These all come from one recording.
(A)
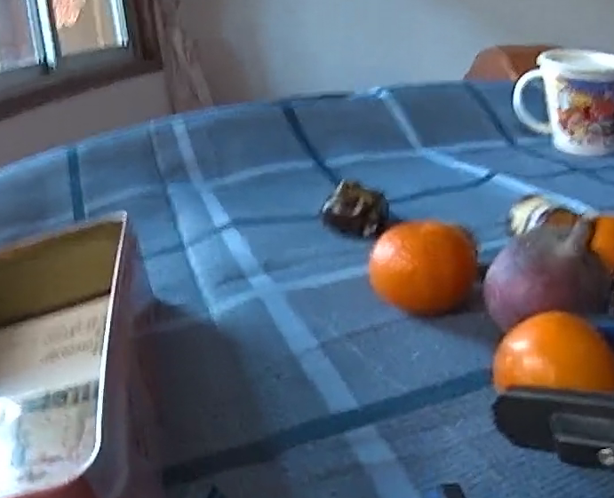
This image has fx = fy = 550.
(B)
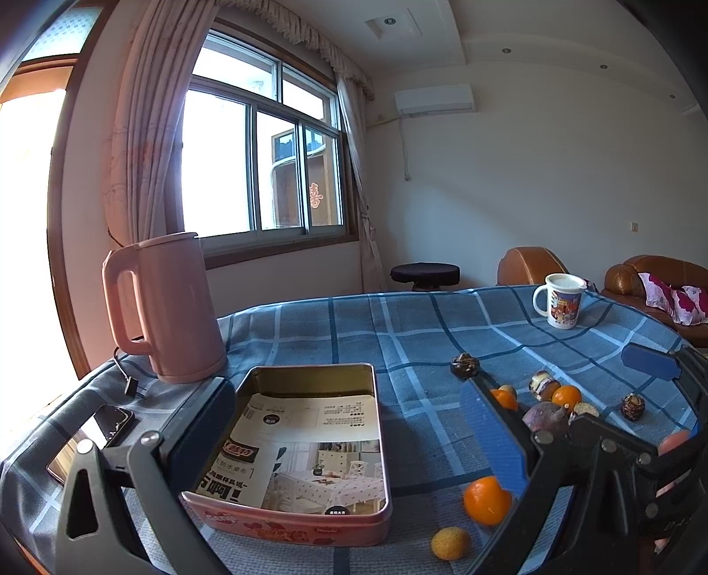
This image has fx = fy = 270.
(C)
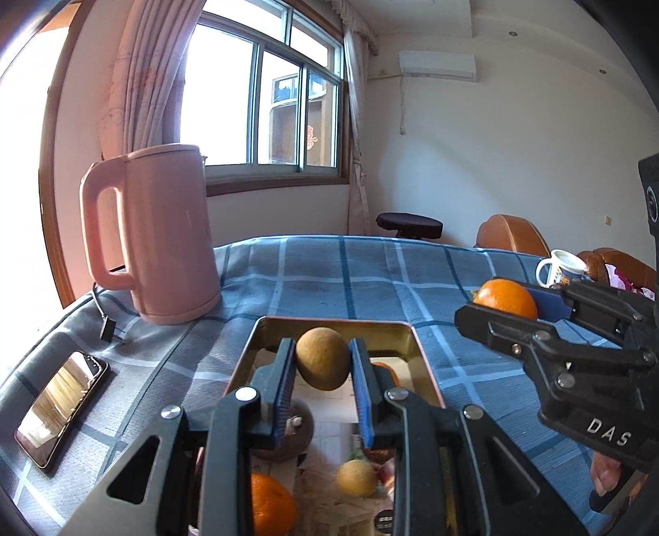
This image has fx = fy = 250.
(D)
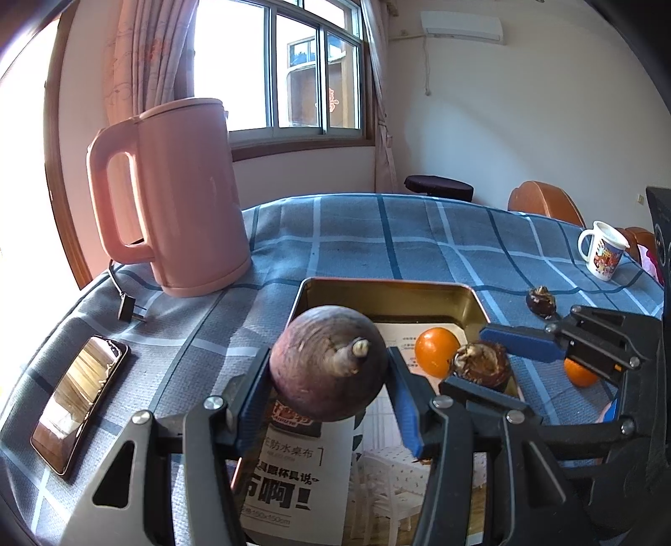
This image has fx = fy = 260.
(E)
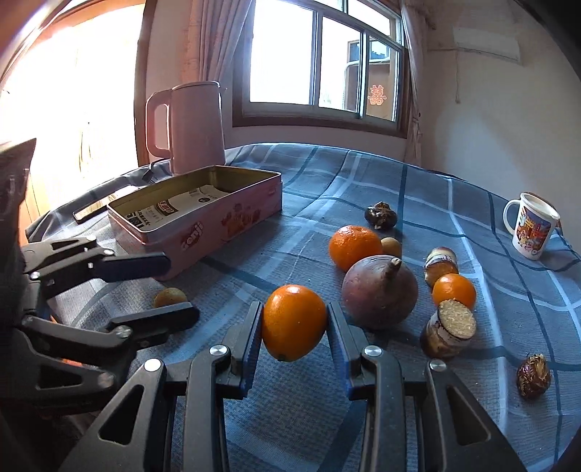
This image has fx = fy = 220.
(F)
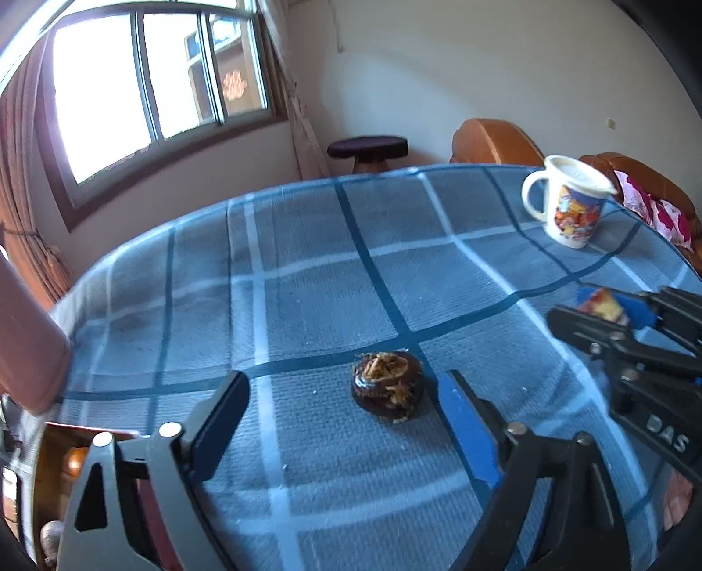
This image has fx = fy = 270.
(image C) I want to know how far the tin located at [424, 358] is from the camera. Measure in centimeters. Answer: 18.6 cm
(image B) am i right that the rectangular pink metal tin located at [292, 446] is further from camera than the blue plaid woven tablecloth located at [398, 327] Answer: no
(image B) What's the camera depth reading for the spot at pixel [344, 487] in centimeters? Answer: 18.8 cm
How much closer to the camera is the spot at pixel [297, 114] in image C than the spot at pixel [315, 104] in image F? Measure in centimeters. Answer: 33.8 cm
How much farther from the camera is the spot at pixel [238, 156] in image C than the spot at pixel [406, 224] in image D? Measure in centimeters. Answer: 90.3 cm
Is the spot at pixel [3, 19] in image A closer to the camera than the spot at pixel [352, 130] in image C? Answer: yes
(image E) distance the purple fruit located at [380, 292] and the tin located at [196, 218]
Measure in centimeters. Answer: 15.8 cm
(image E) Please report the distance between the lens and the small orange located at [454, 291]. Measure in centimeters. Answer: 13.3 cm
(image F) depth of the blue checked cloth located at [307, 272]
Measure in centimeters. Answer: 24.4 cm
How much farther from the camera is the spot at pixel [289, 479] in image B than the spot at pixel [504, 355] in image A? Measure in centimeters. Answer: 5.3 cm
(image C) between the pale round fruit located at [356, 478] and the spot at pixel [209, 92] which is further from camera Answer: the spot at pixel [209, 92]
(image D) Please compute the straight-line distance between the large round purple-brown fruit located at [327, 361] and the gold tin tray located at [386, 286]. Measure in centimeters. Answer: 13.8 cm
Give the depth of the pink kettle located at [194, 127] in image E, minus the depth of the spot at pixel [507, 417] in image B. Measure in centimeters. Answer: 32.8 cm
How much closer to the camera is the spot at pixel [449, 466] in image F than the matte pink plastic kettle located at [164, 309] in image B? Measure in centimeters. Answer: 22.2 cm
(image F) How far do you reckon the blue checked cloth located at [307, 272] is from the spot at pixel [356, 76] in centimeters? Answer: 233.6 cm
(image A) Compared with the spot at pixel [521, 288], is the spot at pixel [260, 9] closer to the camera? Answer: no
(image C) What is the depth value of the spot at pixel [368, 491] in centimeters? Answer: 11.2 cm
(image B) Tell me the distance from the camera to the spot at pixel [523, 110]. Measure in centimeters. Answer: 167.6 cm
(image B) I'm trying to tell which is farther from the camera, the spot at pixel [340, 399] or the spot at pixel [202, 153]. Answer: the spot at pixel [202, 153]
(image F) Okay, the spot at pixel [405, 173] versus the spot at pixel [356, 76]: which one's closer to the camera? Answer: the spot at pixel [405, 173]
